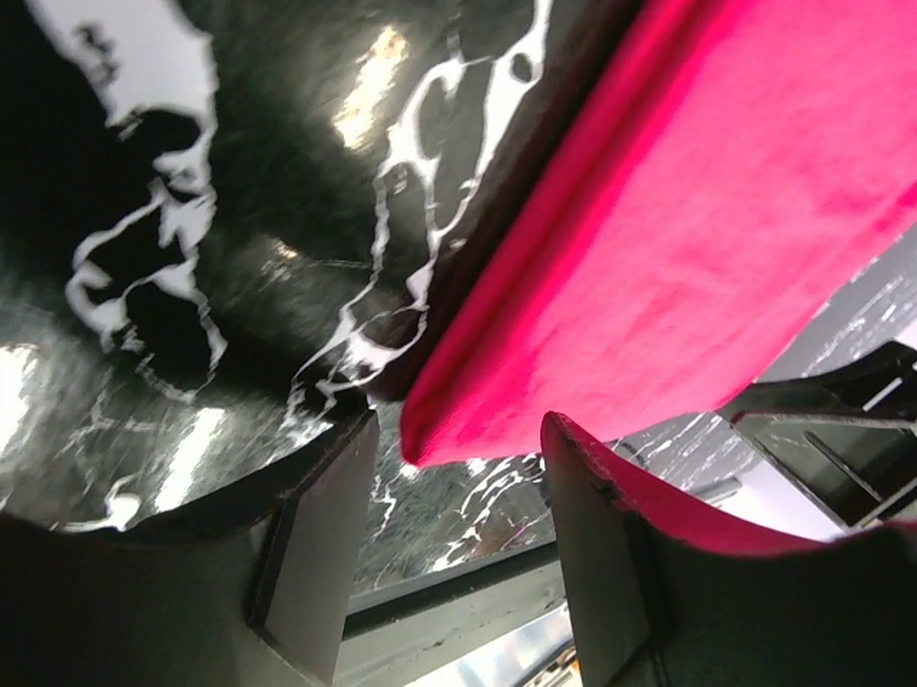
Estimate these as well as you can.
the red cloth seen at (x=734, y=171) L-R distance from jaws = right by 7.4 cm
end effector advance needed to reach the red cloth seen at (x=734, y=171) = 4.9 cm
